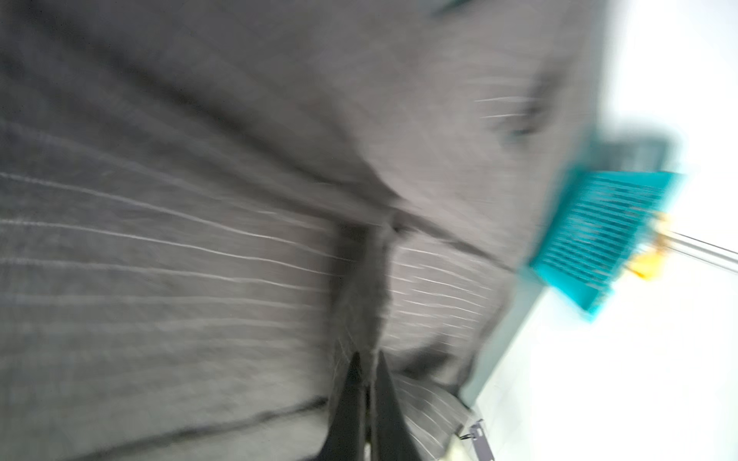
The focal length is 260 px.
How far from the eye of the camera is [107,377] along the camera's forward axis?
0.108 meters

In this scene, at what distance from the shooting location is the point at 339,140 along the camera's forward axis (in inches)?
5.14

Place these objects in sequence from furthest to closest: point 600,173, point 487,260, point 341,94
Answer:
point 600,173 > point 487,260 > point 341,94

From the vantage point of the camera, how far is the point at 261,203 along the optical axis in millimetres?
120

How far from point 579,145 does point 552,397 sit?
552 millimetres

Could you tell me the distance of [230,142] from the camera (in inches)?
4.03

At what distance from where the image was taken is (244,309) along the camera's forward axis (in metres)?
0.137

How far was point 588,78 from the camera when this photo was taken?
11.61 inches

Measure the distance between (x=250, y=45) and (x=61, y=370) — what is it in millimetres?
135

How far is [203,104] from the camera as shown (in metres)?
0.092

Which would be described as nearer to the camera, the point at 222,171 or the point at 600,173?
the point at 222,171

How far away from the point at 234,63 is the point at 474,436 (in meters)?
0.813

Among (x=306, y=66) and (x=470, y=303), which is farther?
(x=470, y=303)

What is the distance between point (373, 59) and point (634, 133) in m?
0.511

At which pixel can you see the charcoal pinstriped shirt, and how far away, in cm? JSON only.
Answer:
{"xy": [180, 239], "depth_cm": 10.5}

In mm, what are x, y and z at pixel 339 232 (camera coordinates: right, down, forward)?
(-16, 4, 155)

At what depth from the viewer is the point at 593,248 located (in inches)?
15.35

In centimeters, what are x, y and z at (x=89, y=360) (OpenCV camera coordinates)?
(-10.9, 5.0, 10.1)
